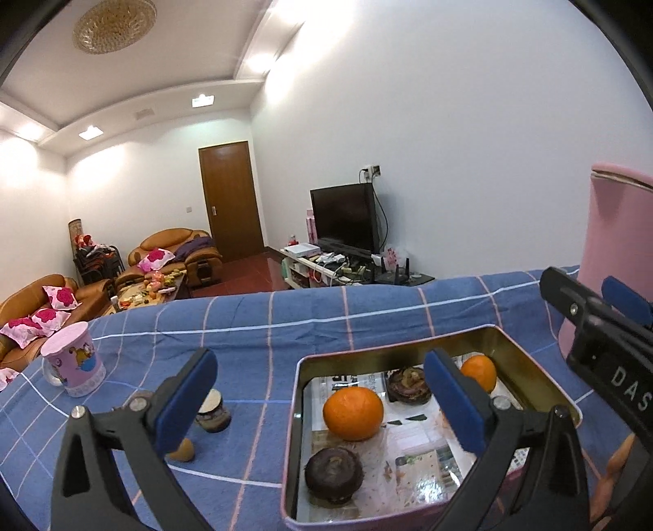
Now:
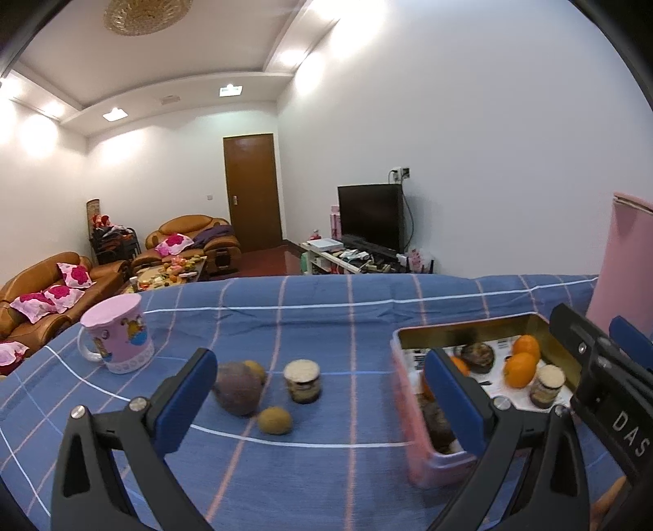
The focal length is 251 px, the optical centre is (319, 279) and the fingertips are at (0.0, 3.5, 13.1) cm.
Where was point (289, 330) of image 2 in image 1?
[213, 355]
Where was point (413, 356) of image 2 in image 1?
[331, 384]
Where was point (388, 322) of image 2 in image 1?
[307, 345]
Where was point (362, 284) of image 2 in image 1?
[283, 303]
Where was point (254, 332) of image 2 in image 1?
[183, 357]
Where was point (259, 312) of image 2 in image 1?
[186, 336]
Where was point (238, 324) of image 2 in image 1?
[170, 348]
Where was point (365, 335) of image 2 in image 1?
[283, 360]
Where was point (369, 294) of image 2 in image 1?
[289, 314]
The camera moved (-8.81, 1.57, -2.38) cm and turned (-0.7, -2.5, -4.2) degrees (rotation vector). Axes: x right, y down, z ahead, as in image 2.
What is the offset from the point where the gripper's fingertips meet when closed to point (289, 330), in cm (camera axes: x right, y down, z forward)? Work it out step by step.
In image 1: (213, 355)
Lens distortion: too large to triangulate
Depth by eye: about 30.7 cm
Right of the camera: about -3.7 cm
Down from the camera: about 6.4 cm
From the fingertips = (right, down, depth) - fingertips = (-3.7, 6.4, 30.7) - (0.0, 3.5, 13.1) = (-3.7, 2.9, 17.6) cm
Is that point where the fingertips would close? no
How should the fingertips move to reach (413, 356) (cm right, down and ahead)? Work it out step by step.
In image 1: (331, 384)
Lens distortion: too large to triangulate
Depth by eye: about 24.9 cm
Right of the camera: about 10.2 cm
Down from the camera: about 8.3 cm
From the fingertips = (right, down, depth) - fingertips = (10.2, 8.3, 24.9) - (0.0, 3.5, 13.1) = (10.2, 4.8, 11.8) cm
Is that point where the fingertips would close? no
